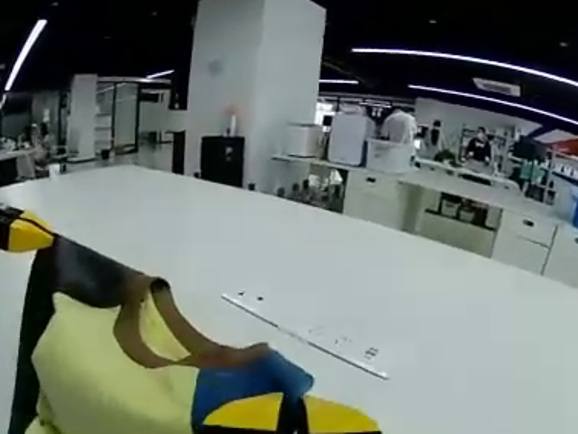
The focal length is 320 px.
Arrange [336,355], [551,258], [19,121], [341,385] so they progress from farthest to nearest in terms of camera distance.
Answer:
[19,121]
[551,258]
[336,355]
[341,385]

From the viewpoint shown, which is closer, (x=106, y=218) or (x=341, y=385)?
(x=341, y=385)

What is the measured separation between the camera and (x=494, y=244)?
6.100ft

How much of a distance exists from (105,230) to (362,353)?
682 mm

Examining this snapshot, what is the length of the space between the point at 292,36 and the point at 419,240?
107.76 inches

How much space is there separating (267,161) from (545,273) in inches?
97.14

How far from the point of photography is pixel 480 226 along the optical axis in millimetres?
4010

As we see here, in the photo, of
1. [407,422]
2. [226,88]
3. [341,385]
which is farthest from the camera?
[226,88]

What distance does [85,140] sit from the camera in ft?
16.860

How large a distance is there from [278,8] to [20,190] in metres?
2.634

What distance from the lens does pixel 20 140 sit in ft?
14.187

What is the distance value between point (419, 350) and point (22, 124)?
6716mm

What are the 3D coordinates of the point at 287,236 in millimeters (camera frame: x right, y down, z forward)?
(-3, 49, 794)

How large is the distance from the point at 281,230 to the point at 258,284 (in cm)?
29.6

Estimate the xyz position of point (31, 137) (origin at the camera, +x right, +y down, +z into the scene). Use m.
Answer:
(-4.574, -1.547, 4.326)

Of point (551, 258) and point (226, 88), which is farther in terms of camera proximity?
point (226, 88)

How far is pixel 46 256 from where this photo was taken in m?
0.226

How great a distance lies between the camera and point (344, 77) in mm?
5759

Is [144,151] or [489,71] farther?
[144,151]

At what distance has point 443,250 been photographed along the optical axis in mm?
801

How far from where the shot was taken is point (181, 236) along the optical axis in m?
0.734

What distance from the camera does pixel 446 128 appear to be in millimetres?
5705

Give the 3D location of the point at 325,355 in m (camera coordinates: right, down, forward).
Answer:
(0.048, 0.177, 0.389)
